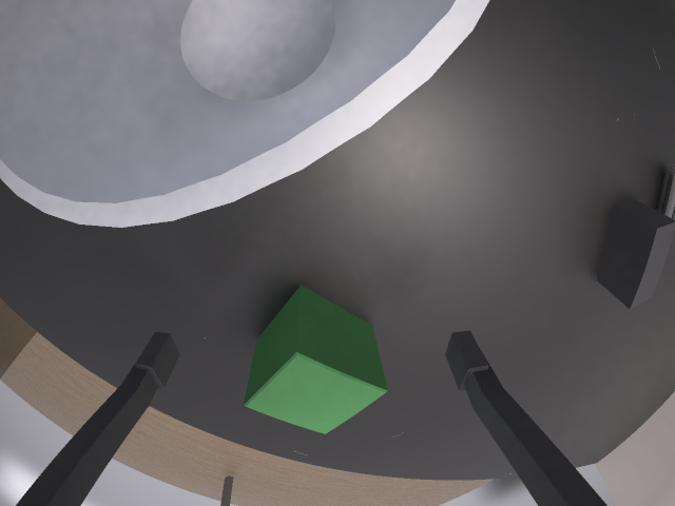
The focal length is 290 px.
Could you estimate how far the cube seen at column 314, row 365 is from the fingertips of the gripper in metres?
0.006
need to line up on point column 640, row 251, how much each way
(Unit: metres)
right: 0.179 and up: 0.029
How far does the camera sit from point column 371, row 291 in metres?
0.130
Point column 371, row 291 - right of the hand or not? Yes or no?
yes
